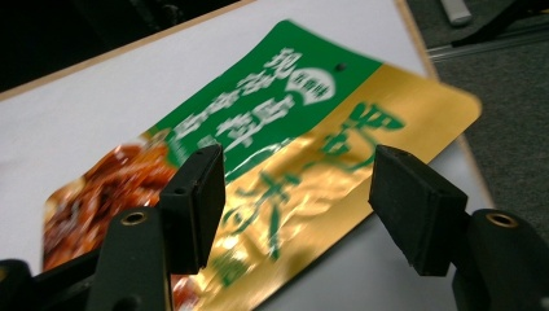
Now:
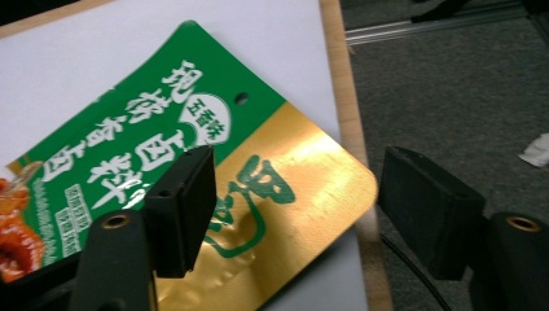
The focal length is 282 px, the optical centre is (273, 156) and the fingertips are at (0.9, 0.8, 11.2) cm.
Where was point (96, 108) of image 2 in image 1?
[210, 88]
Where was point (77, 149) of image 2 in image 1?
[200, 116]
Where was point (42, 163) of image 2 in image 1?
[171, 129]
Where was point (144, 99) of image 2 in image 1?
[251, 78]
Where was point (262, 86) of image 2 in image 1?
[358, 56]
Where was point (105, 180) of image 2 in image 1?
[231, 133]
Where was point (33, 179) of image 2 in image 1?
[167, 138]
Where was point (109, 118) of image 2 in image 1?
[224, 94]
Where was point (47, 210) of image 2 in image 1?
[185, 156]
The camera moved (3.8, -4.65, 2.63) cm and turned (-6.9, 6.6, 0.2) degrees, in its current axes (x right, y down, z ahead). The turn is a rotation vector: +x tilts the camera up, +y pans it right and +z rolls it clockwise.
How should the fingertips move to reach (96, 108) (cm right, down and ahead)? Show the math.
In image 1: (210, 88)
Lens distortion: small
With the camera's turn undone = (210, 88) rotated by (6.9, -6.6, -0.2) degrees = (171, 48)
Shift in x = 171 - 96 = 75 px
Pixels from centre = 171 - 273 = -102 px
Depth = (focal length · move right - pixels from centre · move ahead) / shift = (282 · 3.8 - (-102) · 2.63) / 75 = (1071.6 - (-268.26)) / 75 = 1339.86 / 75 = 17.9 cm
Right of the camera = (x - centre x) · depth / focal length = (96 - 273) · 17.9 / 282 = -11.2 cm
Down from the camera = (y - centre y) · depth / focal length = (108 - 156) · 17.9 / 282 = -3.0 cm
Offset = (right, down, depth) - fingertips = (-11.2, -3.0, 17.9) - (0.9, 0.8, 11.2) = (-12.1, -3.8, 6.7) cm
Between the fingers? no
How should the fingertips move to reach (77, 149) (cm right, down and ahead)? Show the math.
In image 1: (200, 116)
Lens distortion: small
With the camera's turn undone = (200, 116) rotated by (6.9, -6.6, -0.2) degrees = (161, 79)
Shift in x = 161 - 77 = 84 px
Pixels from centre = 161 - 273 = -112 px
Depth = (focal length · move right - pixels from centre · move ahead) / shift = (282 · 3.8 - (-112) · 2.63) / 84 = (1071.6 - (-294.56)) / 84 = 1366.16 / 84 = 16.3 cm
Right of the camera = (x - centre x) · depth / focal length = (77 - 273) · 16.3 / 282 = -11.3 cm
Down from the camera = (y - centre y) · depth / focal length = (149 - 156) · 16.3 / 282 = -0.4 cm
Offset = (right, down, depth) - fingertips = (-11.3, -0.4, 16.3) - (0.9, 0.8, 11.2) = (-12.2, -1.2, 5.1) cm
Between the fingers? no
